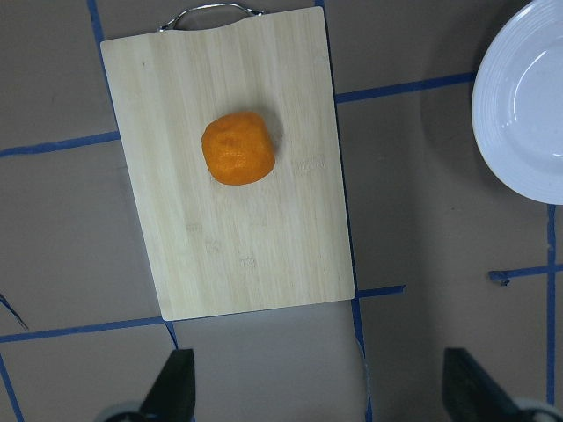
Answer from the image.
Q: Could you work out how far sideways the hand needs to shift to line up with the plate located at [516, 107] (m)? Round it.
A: Right 0.24 m.
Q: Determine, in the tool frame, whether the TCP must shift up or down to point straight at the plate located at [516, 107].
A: Up.
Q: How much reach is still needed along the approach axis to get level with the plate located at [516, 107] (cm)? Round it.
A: 30 cm.
